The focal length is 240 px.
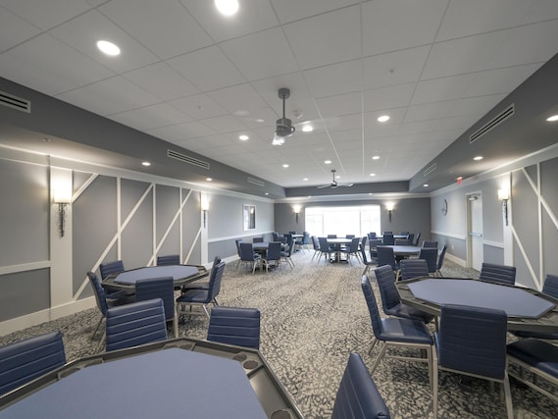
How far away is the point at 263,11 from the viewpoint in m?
1.76

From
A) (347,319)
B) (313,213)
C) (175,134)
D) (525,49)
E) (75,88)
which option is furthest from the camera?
(313,213)

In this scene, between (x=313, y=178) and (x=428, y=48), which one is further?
(x=313, y=178)

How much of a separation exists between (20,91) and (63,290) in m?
3.11

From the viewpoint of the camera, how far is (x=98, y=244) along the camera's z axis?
4.74 meters

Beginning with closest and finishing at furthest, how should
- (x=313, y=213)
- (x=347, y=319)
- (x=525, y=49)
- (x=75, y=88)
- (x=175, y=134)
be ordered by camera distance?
(x=525, y=49), (x=75, y=88), (x=347, y=319), (x=175, y=134), (x=313, y=213)

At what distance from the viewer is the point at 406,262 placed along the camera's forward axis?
11.4ft

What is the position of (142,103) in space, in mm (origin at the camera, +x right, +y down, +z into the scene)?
(-1753, -1371, 3188)

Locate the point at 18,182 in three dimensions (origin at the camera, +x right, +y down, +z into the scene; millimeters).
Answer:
(-3821, -404, 3705)

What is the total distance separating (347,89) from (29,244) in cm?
509

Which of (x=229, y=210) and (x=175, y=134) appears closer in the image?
(x=175, y=134)

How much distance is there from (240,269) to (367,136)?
17.8 feet

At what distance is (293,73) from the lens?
2.50m

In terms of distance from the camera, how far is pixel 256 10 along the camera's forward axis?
69.1 inches

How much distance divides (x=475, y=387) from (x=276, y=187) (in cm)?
889

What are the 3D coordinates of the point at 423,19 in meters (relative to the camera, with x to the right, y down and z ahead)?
(1.11, -1.46, 1.79)

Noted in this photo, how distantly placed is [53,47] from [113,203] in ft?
11.3

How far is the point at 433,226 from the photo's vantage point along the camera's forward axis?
10.1 meters

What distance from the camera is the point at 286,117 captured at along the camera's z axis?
3553mm

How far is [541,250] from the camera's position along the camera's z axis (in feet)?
12.9

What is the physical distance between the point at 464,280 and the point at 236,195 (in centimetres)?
785

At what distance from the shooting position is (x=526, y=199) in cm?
436
